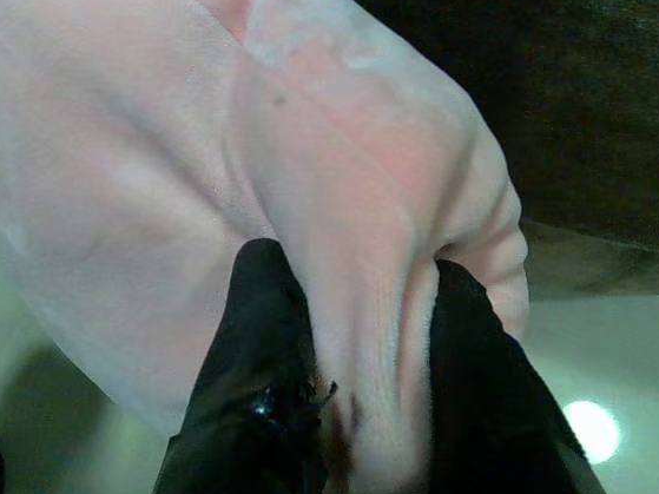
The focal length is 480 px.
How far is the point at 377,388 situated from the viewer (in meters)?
0.063

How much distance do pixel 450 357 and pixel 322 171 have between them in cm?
3.3

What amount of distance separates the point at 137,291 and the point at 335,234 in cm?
6.7

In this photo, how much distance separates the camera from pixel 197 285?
10.7cm

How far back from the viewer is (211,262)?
0.104m

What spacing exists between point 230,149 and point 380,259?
4.4 centimetres

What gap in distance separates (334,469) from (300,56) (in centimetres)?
6.8

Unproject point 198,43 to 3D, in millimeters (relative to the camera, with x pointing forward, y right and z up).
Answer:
(95, -27, 42)

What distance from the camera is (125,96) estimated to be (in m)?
0.099

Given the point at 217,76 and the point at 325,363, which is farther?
the point at 217,76

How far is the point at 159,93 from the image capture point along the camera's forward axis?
0.097 meters

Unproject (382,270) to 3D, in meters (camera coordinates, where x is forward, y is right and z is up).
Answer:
(0.065, 0.007, -0.003)

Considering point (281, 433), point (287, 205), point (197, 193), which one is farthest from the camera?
point (197, 193)

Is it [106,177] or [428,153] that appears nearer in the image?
[428,153]

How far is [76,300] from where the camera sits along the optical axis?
124 millimetres

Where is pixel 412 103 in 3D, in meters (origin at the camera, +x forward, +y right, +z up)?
(0.076, 0.013, 0.023)

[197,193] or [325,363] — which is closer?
[325,363]

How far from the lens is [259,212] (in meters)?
0.088

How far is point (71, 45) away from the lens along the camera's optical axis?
0.329 feet

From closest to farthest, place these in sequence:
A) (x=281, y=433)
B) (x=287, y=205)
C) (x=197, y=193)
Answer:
(x=281, y=433) → (x=287, y=205) → (x=197, y=193)

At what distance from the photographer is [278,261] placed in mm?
75

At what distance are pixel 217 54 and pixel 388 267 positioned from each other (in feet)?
0.195
